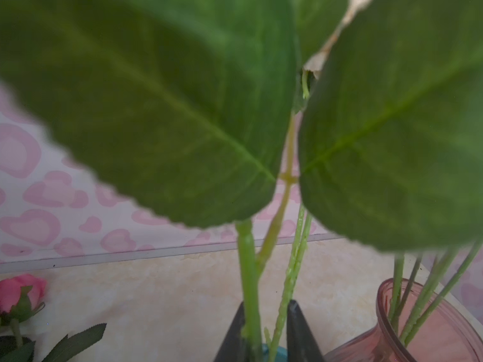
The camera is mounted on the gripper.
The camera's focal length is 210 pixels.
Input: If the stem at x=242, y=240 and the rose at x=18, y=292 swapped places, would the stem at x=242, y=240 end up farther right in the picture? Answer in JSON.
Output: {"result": "no"}
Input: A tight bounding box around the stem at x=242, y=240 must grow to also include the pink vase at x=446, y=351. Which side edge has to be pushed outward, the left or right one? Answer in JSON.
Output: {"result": "right"}
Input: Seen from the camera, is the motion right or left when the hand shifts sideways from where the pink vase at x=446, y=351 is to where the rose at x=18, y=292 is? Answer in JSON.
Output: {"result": "left"}
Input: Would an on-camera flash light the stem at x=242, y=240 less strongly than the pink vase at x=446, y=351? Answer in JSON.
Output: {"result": "no"}
